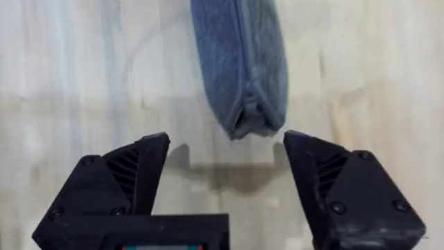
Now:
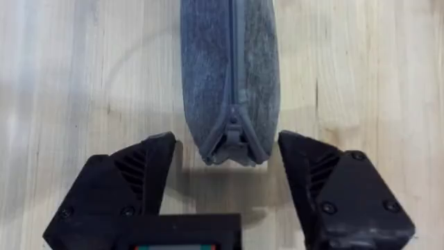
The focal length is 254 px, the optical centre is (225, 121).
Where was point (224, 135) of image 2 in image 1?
[243, 108]
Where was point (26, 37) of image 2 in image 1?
[66, 52]
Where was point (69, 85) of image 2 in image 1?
[107, 87]
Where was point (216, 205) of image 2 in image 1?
[244, 174]
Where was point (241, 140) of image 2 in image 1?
[258, 110]
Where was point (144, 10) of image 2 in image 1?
[160, 14]
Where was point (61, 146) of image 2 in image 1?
[108, 140]
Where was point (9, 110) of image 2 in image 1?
[63, 115]
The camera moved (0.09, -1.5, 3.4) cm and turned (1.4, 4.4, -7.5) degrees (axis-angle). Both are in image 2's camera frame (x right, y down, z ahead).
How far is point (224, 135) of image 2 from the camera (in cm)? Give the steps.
In image 1: (243, 108)
Lens distortion: small
Corrected for the turn = (243, 108) rotated by (-1.4, -4.4, 7.5) degrees = (225, 115)
Disparity in y = 115 - 135 = -20 px
Pixels from centre = 115 - 121 = -6 px
Depth = (focal length * move down - pixels from centre * move ahead) / disparity = (254 * (-1.5) - (-6) * 3.4) / (-20) = (-381 - (-20.4)) / (-20) = -360.6 / (-20) = 18.0 cm
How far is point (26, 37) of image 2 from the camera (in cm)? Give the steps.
In image 1: (66, 52)
Lens distortion: small
Corrected for the turn = (66, 52) rotated by (-1.4, -4.4, 7.5) degrees = (50, 33)
Disparity in x = 50 - 26 = 24 px
Pixels from centre = 50 - 225 = -175 px
Depth = (focal length * move right - pixels from centre * move ahead) / disparity = (254 * 0.09 - (-175) * 3.4) / 24 = (22.86 - (-595)) / 24 = 617.86 / 24 = 25.7 cm
